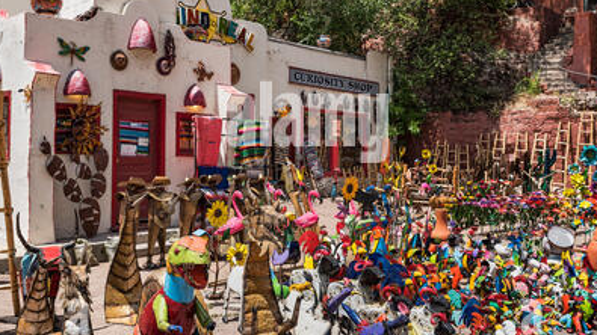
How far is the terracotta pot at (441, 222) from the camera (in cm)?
584.8
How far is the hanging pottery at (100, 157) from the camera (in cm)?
797.3
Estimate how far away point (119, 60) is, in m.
8.27
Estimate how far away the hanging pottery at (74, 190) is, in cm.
765.2
